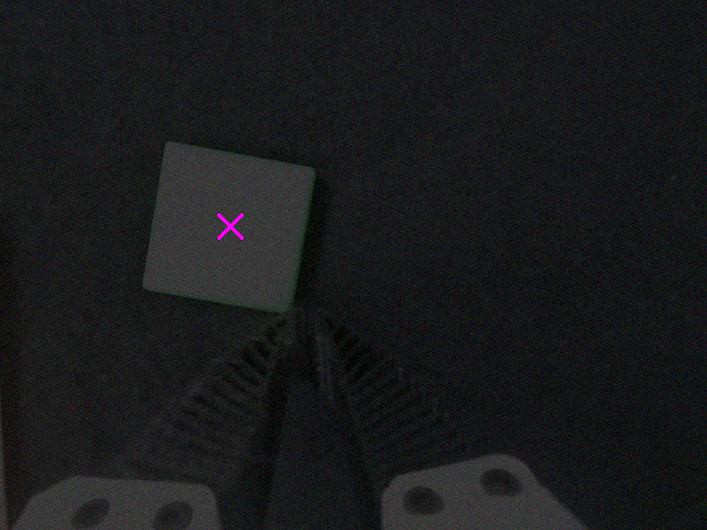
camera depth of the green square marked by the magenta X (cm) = 12.0
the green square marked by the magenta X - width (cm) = 3.6
